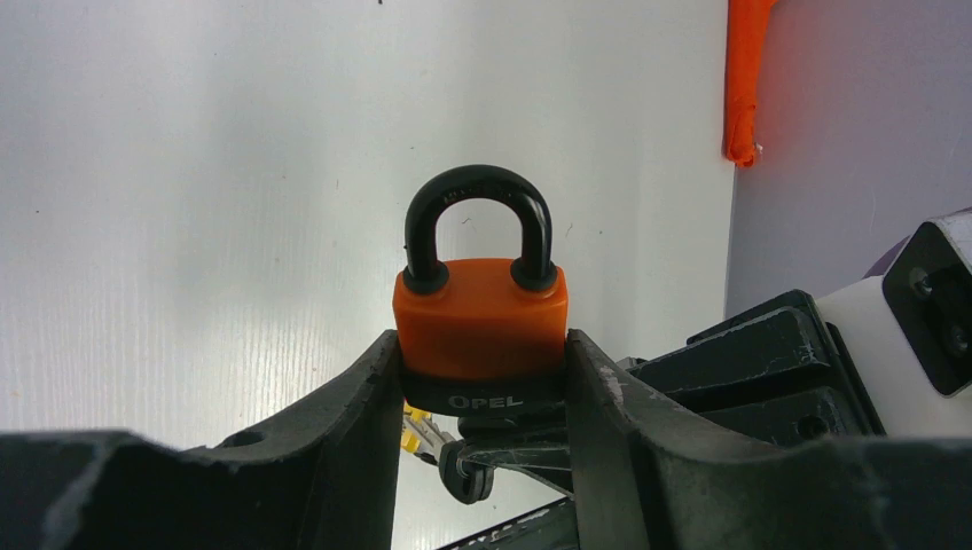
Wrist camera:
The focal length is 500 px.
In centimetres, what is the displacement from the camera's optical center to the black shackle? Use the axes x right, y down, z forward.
(-0.3, -1.9, 10.0)

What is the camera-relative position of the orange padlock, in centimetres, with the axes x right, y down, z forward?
(-0.3, 0.8, 11.8)

